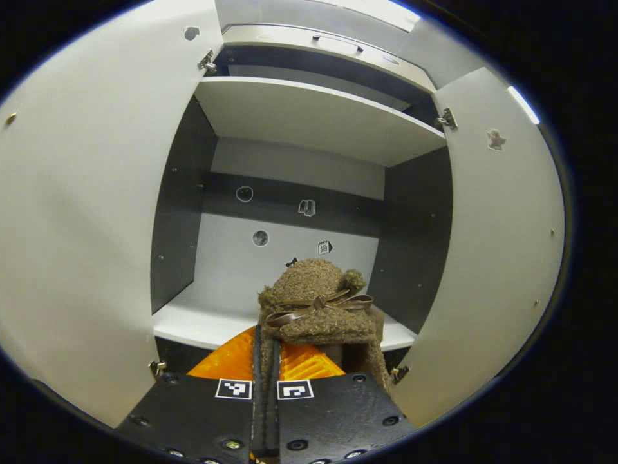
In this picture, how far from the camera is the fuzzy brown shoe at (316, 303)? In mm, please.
125 millimetres.
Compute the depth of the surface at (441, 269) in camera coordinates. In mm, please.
307 millimetres.
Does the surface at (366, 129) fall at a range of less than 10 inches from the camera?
No.
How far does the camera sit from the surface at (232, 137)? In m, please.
0.454 metres.
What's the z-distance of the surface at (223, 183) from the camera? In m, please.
0.460 metres.
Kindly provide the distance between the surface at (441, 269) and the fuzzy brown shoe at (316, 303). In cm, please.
29.6 centimetres.
